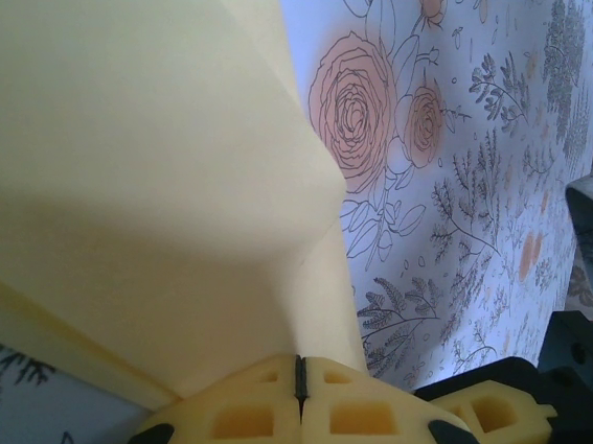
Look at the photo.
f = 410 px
**From the fingertips, how far forward (along the gripper axis) is the orange rose near 352,91?
A: 3.5 centimetres B: 1.8 centimetres**
A

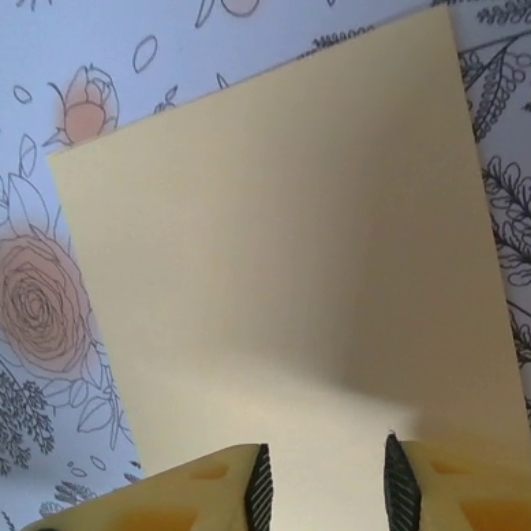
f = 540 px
**From the fingertips, how far forward (along the gripper axis) is the paper near 284,236?
A: 2.8 centimetres B: 4.5 centimetres**
A

